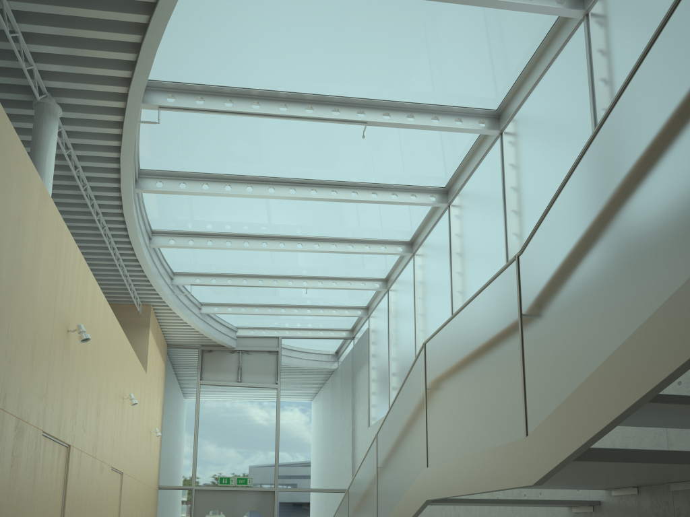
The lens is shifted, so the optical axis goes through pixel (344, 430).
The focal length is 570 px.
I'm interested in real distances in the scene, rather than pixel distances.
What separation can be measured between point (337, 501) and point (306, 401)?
2.67m

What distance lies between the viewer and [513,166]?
659 cm

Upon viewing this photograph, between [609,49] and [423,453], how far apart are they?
3861mm

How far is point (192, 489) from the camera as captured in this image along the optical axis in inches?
541

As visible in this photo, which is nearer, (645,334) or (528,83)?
(645,334)

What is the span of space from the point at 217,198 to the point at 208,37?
9.85ft

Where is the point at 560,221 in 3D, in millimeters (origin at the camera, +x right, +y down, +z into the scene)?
(1013, -979, 2693)

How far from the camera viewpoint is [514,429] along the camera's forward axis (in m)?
3.05

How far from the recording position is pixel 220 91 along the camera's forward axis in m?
6.26

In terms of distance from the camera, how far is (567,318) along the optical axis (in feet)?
8.54

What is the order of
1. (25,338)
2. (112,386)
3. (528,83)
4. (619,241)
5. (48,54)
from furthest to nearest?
(112,386), (528,83), (48,54), (25,338), (619,241)

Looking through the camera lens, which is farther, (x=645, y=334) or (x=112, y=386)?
(x=112, y=386)

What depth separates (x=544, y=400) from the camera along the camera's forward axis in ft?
9.08

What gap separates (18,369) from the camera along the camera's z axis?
452 centimetres

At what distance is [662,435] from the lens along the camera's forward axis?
4104 mm

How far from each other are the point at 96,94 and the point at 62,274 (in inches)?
71.4

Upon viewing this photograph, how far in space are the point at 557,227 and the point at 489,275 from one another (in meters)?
4.57

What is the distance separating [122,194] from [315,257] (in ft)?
13.5

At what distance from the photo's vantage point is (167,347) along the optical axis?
14207mm

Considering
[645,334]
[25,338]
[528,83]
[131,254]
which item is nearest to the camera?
[645,334]

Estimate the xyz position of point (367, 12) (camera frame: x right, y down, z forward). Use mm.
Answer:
(212, -3919, 5371)

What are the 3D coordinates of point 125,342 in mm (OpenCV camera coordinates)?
(-3390, -1342, 8848)

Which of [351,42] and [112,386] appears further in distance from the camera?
[112,386]
